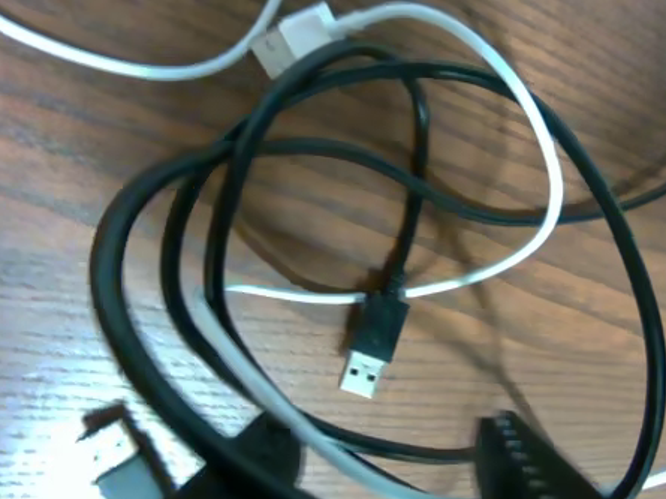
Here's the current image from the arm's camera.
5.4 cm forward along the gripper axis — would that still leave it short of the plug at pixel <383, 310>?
Yep
